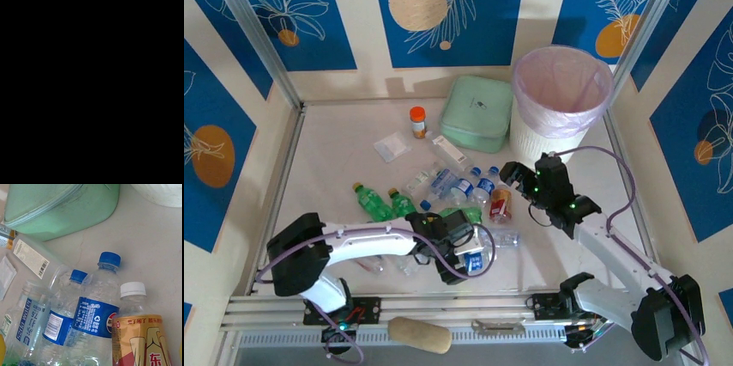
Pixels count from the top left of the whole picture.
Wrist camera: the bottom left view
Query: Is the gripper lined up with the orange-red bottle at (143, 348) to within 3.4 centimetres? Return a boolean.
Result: false
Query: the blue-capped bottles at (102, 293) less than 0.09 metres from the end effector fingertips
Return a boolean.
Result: false
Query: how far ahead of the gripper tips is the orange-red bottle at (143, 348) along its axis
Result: 5.6 centimetres more.
